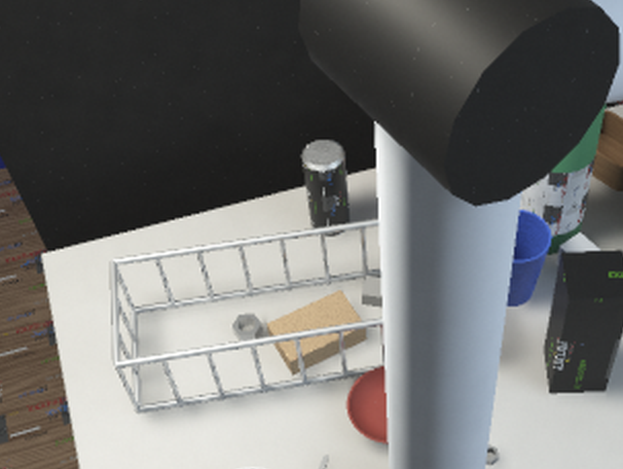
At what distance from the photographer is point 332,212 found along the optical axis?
51.31 inches

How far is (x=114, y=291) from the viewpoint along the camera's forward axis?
117.9cm

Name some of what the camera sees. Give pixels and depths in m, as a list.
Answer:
- tray (621, 151): 1.396 m

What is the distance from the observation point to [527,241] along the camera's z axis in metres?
1.232

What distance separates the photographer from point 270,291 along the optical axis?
1286 mm

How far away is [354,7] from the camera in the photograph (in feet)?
1.329

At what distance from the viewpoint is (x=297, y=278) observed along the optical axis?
130.4 centimetres

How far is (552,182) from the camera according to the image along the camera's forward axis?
1.189 meters

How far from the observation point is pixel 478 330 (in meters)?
0.531
